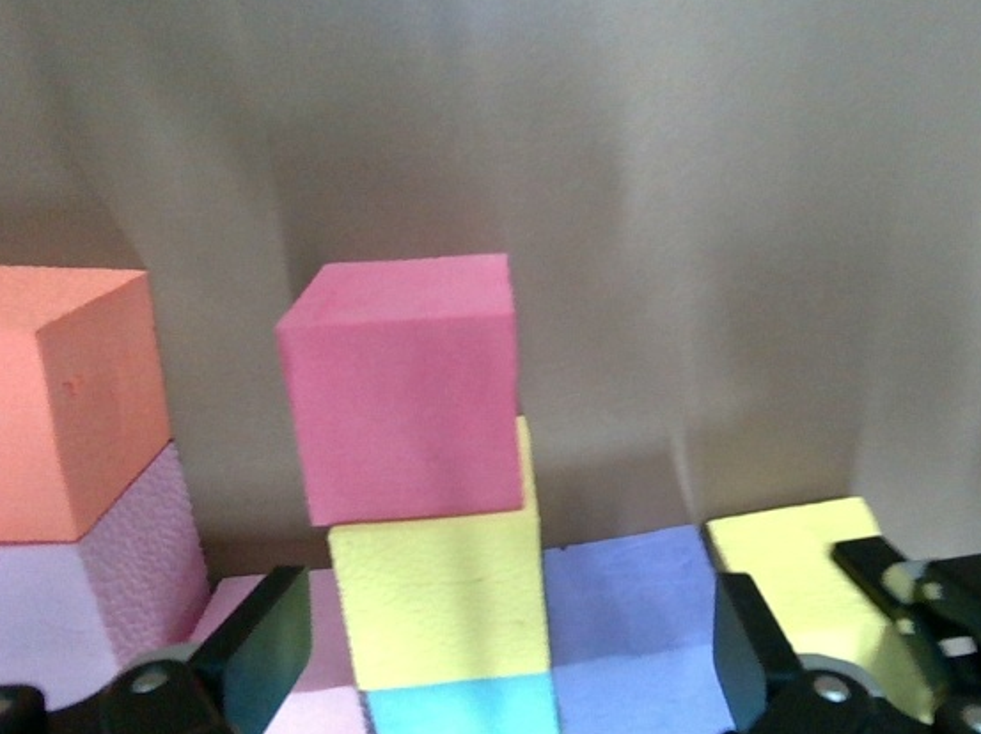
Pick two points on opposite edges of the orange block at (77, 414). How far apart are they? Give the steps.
Physical span ≈ 8.0 cm
Edge pixels: (77, 270), (77, 538)
Span in the image = 538 - 270 = 268 px
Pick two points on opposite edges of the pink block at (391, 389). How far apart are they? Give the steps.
Physical span ≈ 5.4 cm
Edge pixels: (291, 398), (515, 380)
Span in the image = sqrt((515 - 291)^2 + (398 - 380)^2) = 225 px
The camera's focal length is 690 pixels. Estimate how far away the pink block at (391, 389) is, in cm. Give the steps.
Depth = focal length * physical span / span in the image = 690 * 5.4 / 225 = 16.6 cm
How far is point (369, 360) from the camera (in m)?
0.164
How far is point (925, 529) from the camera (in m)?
0.282
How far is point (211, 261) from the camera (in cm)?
21.8
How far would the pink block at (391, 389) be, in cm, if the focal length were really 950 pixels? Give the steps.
Depth = focal length * physical span / span in the image = 950 * 5.4 / 225 = 22.8 cm
